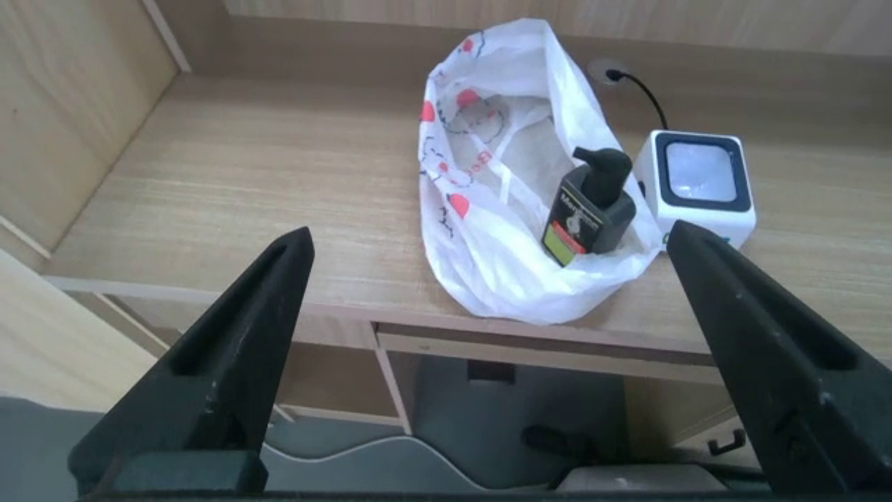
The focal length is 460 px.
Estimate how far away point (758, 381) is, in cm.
9.1
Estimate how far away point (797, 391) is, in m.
0.08
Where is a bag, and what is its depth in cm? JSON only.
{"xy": [509, 110], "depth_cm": 56.2}
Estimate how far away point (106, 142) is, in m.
0.51
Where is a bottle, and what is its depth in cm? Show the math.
Location: (593, 208)
Edge pixels: (555, 196), (629, 221)
Span in pixels = √((629 - 555)² + (221 - 196)²) = 78 px
Actual span ≈ 6.5 cm
Distance from the camera = focal length × actual span / span in pixels = 460 × 6.5 / 78 = 38.3 cm
